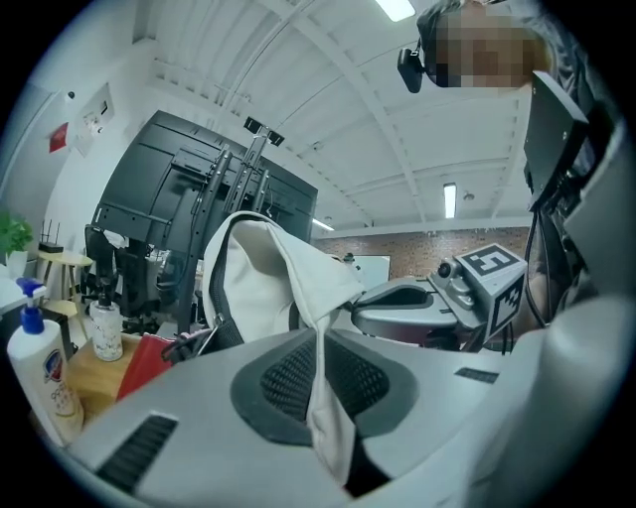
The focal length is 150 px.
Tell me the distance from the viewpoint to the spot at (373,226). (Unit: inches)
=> 182.6 inches, roughly.
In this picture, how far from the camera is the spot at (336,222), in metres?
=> Estimated at 4.866 metres.
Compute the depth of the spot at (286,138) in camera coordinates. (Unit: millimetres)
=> Maybe 2027 millimetres.
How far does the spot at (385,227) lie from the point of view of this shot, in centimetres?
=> 432.5 centimetres.
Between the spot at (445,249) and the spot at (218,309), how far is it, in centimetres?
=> My estimate is 449.2 centimetres.
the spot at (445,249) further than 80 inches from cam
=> Yes
